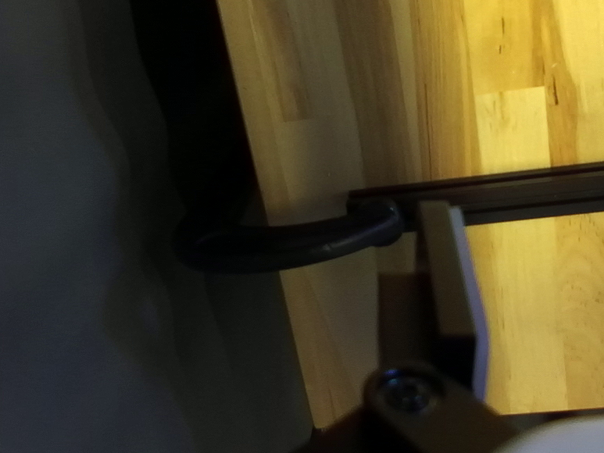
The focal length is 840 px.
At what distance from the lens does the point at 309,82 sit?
41.8 cm

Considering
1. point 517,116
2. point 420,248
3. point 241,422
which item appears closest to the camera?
point 420,248

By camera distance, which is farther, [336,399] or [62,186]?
[336,399]

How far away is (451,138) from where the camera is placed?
0.419 m

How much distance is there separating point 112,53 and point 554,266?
29.1 centimetres

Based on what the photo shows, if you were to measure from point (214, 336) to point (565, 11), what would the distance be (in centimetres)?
33.6

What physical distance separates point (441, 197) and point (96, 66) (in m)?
0.220

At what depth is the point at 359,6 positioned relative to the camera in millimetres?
399

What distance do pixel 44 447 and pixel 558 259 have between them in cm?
27.9

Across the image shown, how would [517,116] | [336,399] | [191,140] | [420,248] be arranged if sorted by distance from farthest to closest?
[191,140] > [336,399] > [517,116] > [420,248]

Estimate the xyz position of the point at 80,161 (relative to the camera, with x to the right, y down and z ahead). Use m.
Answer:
(-0.123, -0.036, 0.472)

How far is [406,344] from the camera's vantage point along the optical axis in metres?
0.116

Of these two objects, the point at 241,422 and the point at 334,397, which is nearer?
the point at 334,397

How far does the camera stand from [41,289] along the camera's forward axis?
1.392 feet

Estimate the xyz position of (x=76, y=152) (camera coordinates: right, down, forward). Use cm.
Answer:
(-12.4, -4.1, 46.7)

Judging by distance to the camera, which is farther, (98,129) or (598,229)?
(98,129)

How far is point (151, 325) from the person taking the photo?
0.521 m

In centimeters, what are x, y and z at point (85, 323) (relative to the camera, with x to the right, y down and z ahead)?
(-11.7, 5.3, 45.5)

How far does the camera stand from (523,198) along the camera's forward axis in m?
0.417

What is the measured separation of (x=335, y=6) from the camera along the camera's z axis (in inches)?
15.78

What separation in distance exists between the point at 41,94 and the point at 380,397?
38.5cm

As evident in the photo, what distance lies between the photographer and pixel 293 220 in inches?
17.77

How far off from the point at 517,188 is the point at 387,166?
2.68 inches
